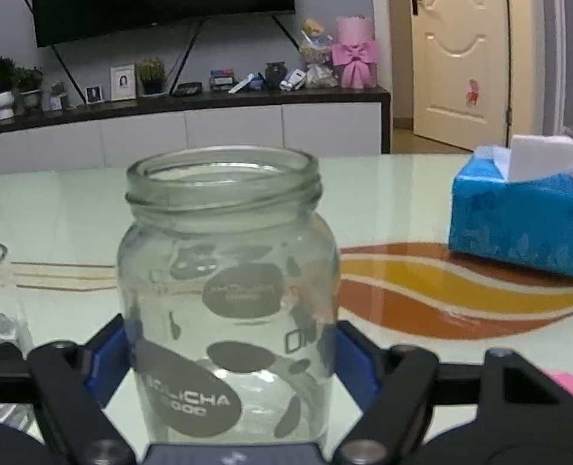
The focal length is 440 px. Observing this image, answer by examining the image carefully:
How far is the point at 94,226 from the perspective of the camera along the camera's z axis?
0.430m

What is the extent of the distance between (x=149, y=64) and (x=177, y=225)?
1950 mm

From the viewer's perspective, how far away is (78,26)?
1.670 metres

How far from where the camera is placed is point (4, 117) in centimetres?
187.4

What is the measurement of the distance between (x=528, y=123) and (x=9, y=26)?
268.4cm

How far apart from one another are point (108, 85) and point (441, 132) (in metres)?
1.928

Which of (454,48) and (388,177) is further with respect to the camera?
(454,48)

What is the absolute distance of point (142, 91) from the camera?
6.192 ft

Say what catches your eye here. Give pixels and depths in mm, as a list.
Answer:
- jar (227, 304): 95 mm
- blue tissue box (531, 224): 296 mm

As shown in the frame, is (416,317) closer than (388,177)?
Yes

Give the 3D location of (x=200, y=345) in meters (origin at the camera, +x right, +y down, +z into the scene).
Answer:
(-0.019, 0.026, 0.097)

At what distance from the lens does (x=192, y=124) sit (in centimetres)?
164.3

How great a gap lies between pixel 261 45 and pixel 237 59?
0.405 feet

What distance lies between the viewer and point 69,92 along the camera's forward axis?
1920 mm

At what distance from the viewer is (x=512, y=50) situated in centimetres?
194.3

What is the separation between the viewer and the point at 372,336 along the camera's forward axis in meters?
0.262

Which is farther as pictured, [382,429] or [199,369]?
[199,369]

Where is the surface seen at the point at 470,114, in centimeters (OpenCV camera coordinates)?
(107.3, -66.5, 234.2)
